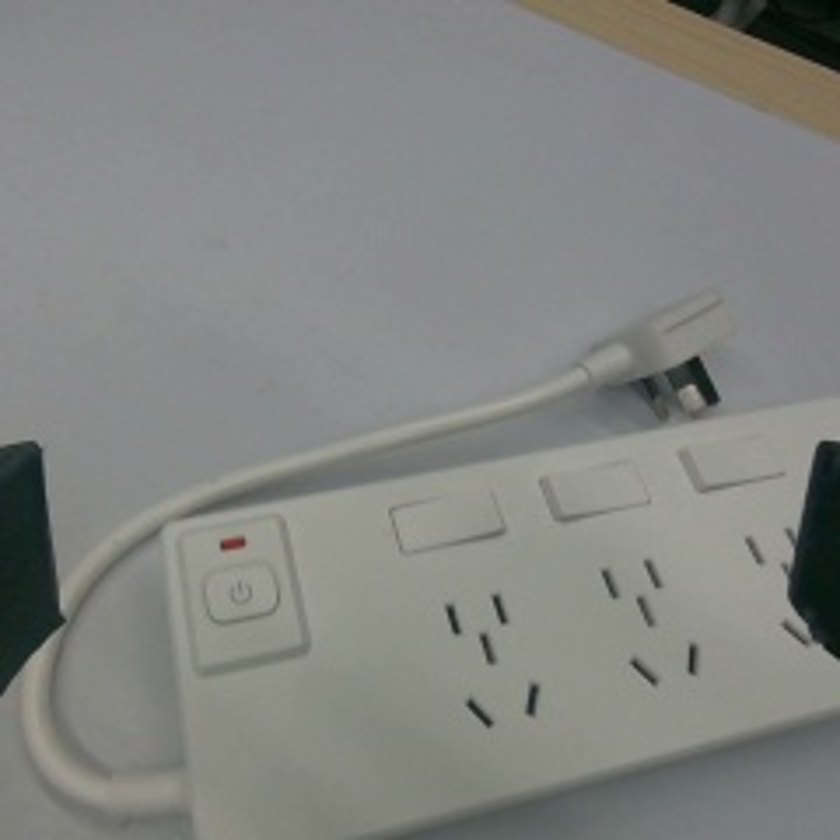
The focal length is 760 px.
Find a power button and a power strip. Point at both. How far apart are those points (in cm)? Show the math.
Power button: at (243, 586), depth ≈ 19.4 cm
Power strip: at (481, 635), depth ≈ 19.4 cm
Gap across the image ≈ 6.2 cm
Depth gap = 19.4 − 19.4 = 0.0 cm
Total distance = √(gap across the image² + depth gap²) = √(6.2² + 0.0²) = 6.2 cm
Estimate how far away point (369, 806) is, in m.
0.172
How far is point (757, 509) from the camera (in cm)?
21.4
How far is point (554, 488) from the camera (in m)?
0.212
